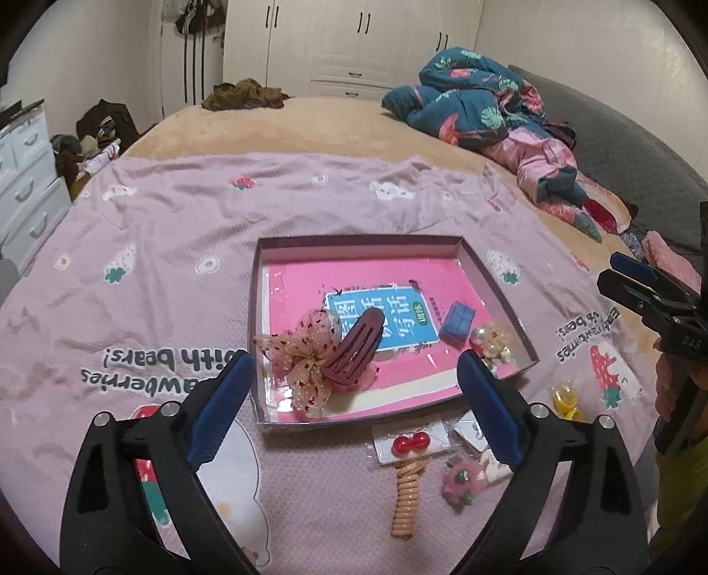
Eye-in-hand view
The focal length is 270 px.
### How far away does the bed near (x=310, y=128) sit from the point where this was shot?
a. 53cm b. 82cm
b. 82cm

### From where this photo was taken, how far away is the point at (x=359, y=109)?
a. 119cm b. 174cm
a. 119cm

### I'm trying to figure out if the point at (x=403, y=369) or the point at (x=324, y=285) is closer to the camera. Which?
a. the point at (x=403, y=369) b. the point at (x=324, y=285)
a. the point at (x=403, y=369)

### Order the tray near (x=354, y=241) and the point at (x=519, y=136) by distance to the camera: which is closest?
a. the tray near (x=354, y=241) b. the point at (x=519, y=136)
a. the tray near (x=354, y=241)

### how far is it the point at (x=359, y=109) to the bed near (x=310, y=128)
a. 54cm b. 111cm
a. 54cm

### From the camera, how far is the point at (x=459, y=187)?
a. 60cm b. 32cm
a. 60cm

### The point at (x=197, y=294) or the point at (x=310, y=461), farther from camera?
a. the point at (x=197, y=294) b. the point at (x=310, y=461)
a. the point at (x=197, y=294)

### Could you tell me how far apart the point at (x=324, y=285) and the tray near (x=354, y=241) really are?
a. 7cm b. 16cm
a. 7cm

